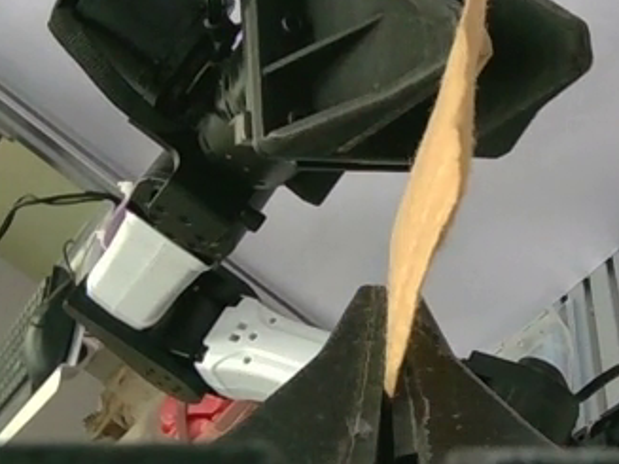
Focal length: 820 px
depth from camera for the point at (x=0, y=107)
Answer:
approximately 32.1 in
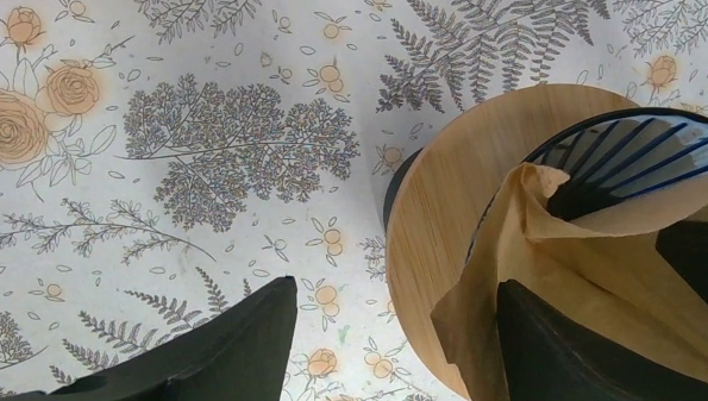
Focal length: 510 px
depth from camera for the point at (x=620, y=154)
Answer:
approximately 5.3 in
